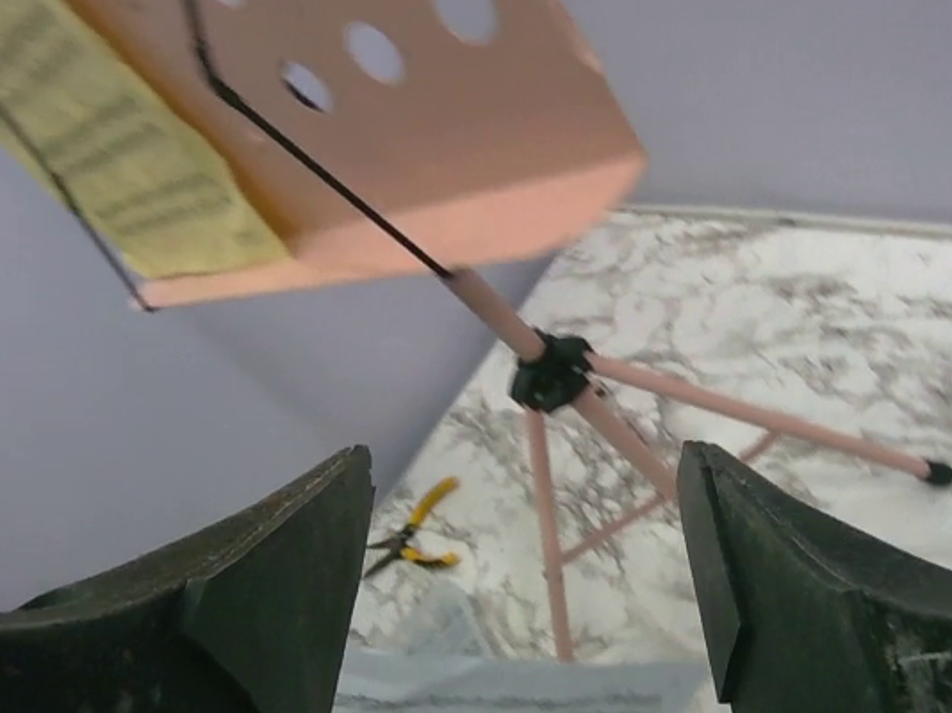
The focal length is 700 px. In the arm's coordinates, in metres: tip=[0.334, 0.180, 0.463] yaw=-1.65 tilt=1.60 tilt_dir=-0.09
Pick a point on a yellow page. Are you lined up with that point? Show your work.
Yellow page: at (145, 177)
Where the gripper would land if lowered straight down: below the picture
Offset right in the picture ≈ -0.210 m
Offset up in the picture ≈ 0.223 m
Picture right, in the arm's axes = (cos(yaw), sin(yaw)) = (cos(-1.65), sin(-1.65)) = (-0.079, -0.997)
Picture up, in the arm's axes = (-sin(yaw), cos(yaw)) = (0.997, -0.079)
Move = offset right · picture right + offset up · picture up = -0.210 · (-0.079, -0.997) + 0.223 · (0.997, -0.079) = (0.239, 0.192) m
Goal = tip + move = (0.334, 0.180) + (0.239, 0.192) = (0.573, 0.372) m
Distance to move = √(0.239² + 0.192²) = 0.307 m
Lined up (within 0.02 m)? 0.307 ≥ 0.02, so no
